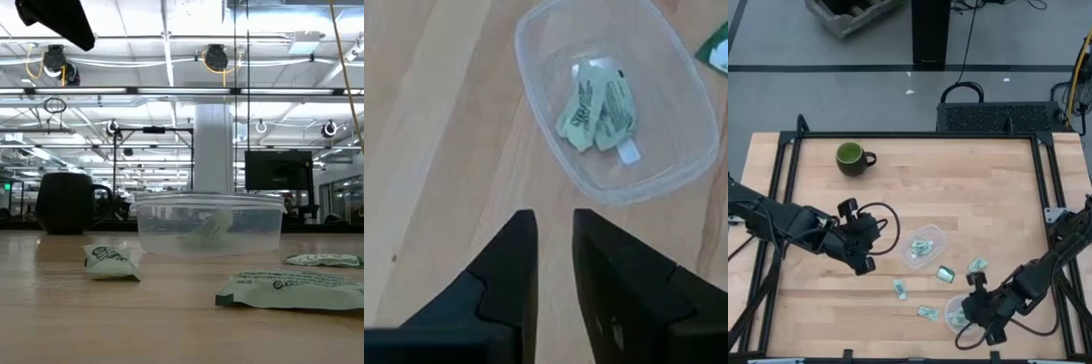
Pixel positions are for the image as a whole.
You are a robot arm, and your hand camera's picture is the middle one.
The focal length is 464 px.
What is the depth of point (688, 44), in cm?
33.4
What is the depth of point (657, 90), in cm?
32.5
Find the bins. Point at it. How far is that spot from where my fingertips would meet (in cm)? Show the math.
Where the fingertips would meet: pixel (550, 224), depth ~ 11.0 cm
Bins: pixel (654, 74), depth ~ 33.0 cm
Ahead = object depth - fingertip depth = 33.0 - 11.0 = 22.0 cm
Right of the fingertips ~ 9.5 cm
Down from the fingertips ~ -6.8 cm
Distance = sqrt(ahead**2 + right**2 + down**2) = sqrt(22.0**2 + 9.5**2 + (-6.8)**2) = 24.9 cm
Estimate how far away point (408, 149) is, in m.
0.340
